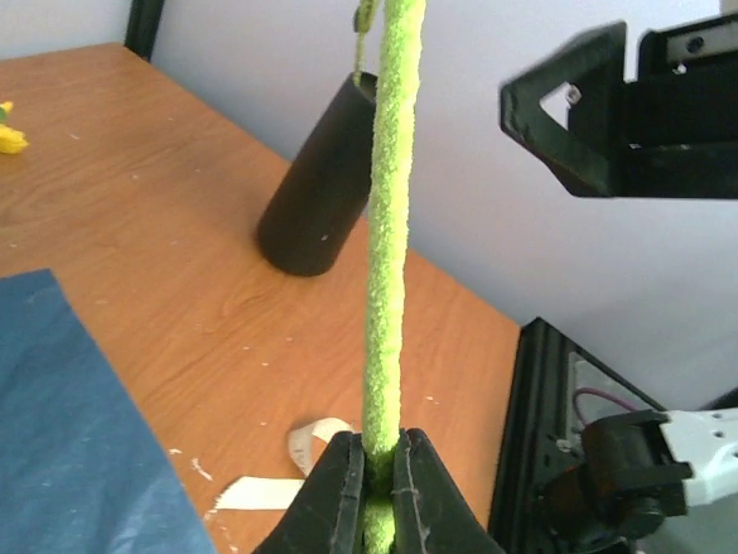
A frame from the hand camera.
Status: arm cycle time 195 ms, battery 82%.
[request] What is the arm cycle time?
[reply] The arm cycle time is 195 ms.
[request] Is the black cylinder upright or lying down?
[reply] Upright
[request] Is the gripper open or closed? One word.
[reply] Closed
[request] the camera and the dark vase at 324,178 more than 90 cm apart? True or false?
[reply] false
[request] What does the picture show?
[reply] A gripper holds a fuzzy green stem over a wooden table with a black cylindrical container, a blue sheet and a curled pale strip on it.
